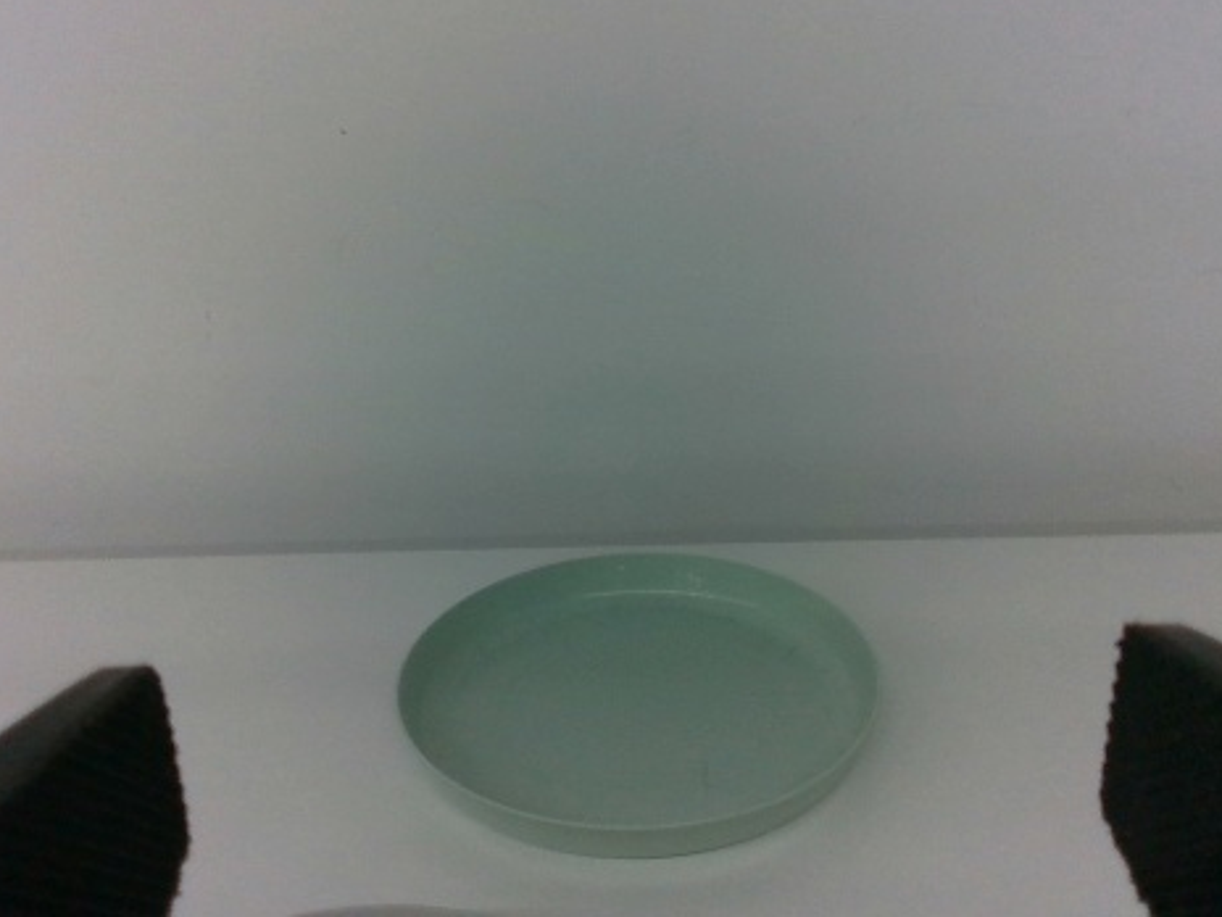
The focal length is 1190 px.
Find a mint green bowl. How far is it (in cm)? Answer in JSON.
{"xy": [641, 689], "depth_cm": 48.1}
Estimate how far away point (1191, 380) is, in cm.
64.8
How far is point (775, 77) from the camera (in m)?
0.578
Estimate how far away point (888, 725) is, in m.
0.459
